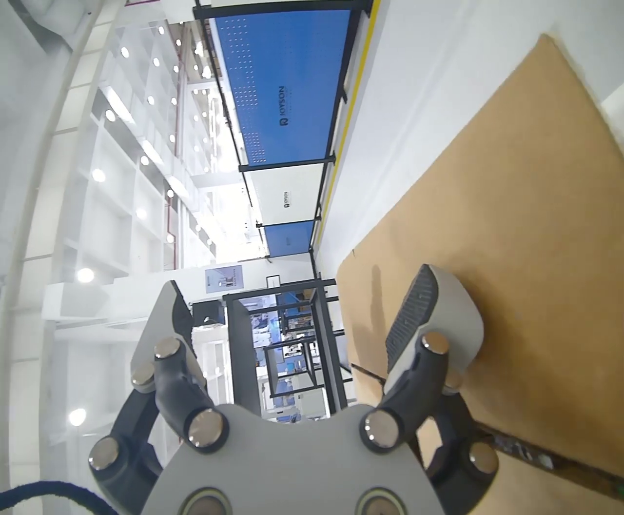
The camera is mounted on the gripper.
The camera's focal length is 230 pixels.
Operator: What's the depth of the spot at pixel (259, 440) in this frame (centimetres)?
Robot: Roughly 5.5 cm
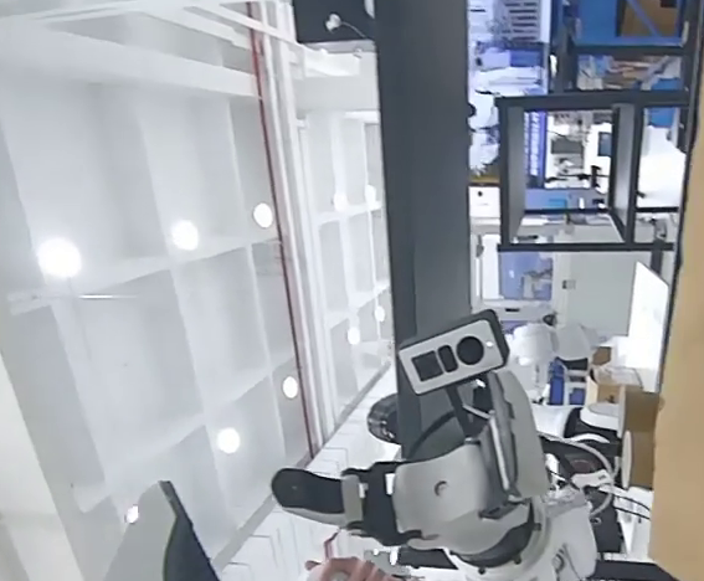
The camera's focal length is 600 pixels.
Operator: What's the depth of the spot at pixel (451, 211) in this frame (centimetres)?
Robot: Roughly 76.0 cm
